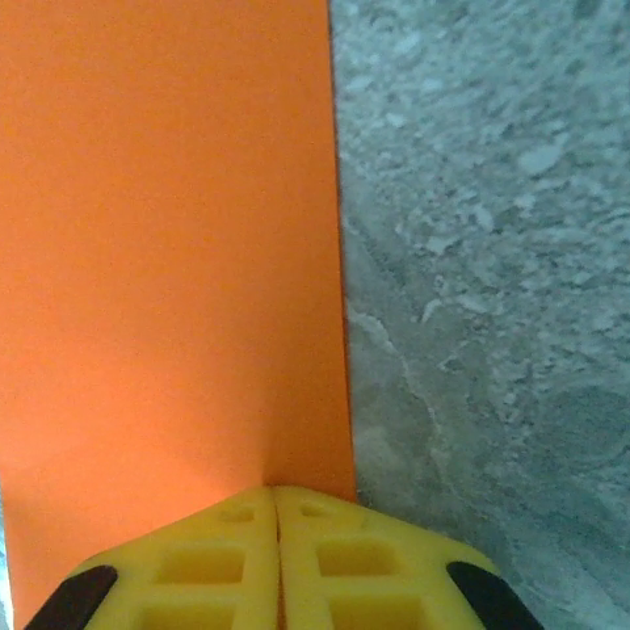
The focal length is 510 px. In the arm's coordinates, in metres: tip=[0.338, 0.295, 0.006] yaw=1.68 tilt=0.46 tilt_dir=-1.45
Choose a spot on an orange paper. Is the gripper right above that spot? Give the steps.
Orange paper: at (103, 173)
Going straight down, the gripper lands at: (284, 509)
Gap right in the image ≈ -0.027 m
Gap up in the image ≈ 0.058 m
Image right, in the arm's axes = (cos(yaw), sin(yaw)) = (cos(1.68), sin(1.68)) = (-0.109, 0.994)
Image up, in the arm's axes = (-sin(yaw), cos(yaw)) = (-0.994, -0.109)
Move = gap right · image right + gap up · image up = -0.027 · (-0.109, 0.994) + 0.058 · (-0.994, -0.109) = (-0.055, -0.033) m
Goal = tip + move = (0.338, 0.295) + (-0.055, -0.033) = (0.283, 0.262) m
Length of the move = √((-0.055)² + (-0.033)²) = 0.064 m
Lined up (within 0.02 m)? 0.064 ≥ 0.02, so no
